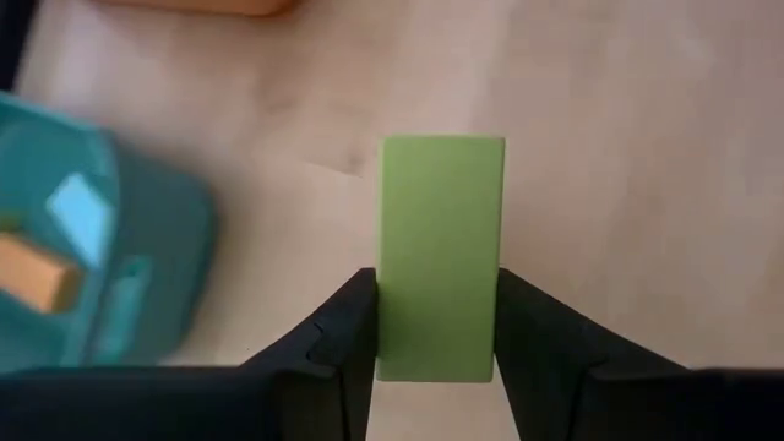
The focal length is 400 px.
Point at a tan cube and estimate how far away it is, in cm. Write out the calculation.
Position in the image: (39, 276)
Edge pixels: (21, 300), (45, 250)
Span in the image = √((45 - 21)² + (300 - 250)²) = 55 px
True span ≈ 3.3 cm
Depth = focal length · true span / span in the image = 400 · 3.3 / 55 = 24.0 cm
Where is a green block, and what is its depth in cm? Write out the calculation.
Position in the image: (442, 170)
Edge pixels: (435, 382), (443, 135)
Span in the image = √((443 - 435)² + (382 - 135)²) = 247 px
True span ≈ 5.9 cm
Depth = focal length · true span / span in the image = 400 · 5.9 / 247 = 9.6 cm
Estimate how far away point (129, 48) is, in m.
0.24
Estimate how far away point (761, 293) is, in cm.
16.5
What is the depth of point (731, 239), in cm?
16.8
